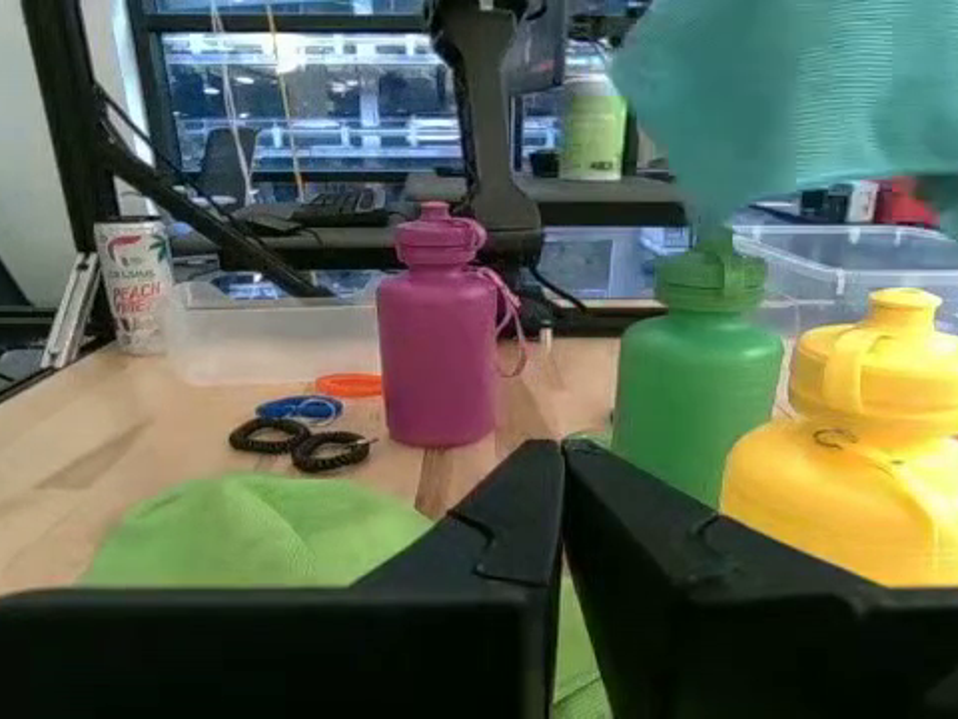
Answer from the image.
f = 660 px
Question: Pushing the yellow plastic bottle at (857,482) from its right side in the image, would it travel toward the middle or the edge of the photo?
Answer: the middle

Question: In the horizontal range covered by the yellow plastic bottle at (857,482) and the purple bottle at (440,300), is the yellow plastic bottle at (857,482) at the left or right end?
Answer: right

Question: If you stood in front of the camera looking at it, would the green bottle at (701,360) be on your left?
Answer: yes

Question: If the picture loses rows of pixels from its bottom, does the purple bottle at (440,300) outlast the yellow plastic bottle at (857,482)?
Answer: yes

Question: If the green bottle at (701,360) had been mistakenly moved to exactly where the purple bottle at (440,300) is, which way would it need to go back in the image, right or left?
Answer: right

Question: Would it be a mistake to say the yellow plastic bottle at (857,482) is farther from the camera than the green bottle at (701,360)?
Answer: yes

